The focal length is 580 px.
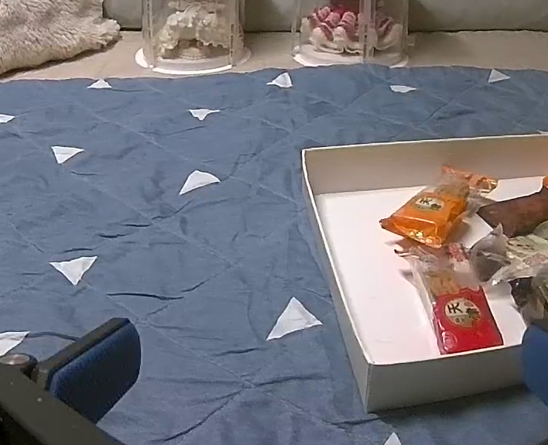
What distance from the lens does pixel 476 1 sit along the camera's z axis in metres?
1.093

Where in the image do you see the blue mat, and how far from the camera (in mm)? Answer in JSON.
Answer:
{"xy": [62, 213], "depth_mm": 549}

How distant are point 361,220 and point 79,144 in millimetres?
352

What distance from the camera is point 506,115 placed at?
0.737 metres

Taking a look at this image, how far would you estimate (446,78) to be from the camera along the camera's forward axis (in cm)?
82.2

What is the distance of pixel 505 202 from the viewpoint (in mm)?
550

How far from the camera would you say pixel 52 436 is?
0.243 ft

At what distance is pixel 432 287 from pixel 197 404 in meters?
0.197

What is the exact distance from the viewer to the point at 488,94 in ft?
2.586

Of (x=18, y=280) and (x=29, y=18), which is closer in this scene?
(x=18, y=280)

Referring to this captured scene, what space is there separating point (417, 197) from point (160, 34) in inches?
22.94

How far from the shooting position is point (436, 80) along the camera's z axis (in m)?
0.819

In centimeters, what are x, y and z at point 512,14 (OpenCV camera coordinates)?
(50.8, -44.6, 110.8)

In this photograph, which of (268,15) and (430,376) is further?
(268,15)

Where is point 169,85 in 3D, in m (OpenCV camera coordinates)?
(-0.154, -0.197, 0.817)

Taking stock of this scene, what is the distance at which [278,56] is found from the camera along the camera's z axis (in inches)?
38.96

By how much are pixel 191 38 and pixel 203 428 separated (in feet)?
2.344

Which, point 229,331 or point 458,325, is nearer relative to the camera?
point 458,325
